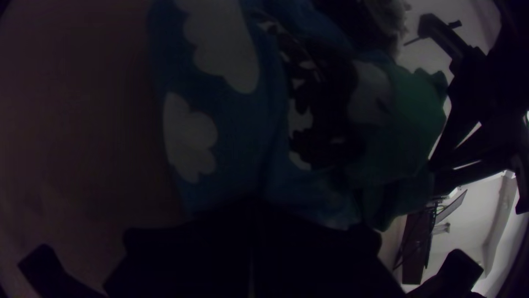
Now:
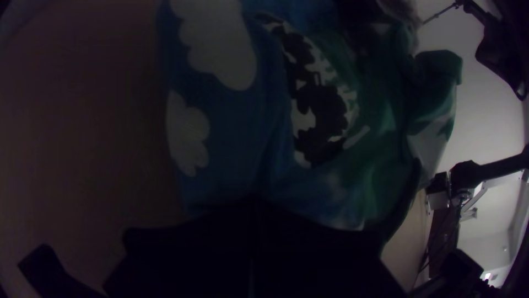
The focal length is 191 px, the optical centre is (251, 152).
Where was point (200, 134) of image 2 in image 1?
moved
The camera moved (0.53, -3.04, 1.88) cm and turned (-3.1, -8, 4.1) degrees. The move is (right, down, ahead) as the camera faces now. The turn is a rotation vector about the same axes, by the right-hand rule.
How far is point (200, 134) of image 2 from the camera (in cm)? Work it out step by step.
In image 1: it moved, so can't triangulate
Estimated depth: about 7.5 cm
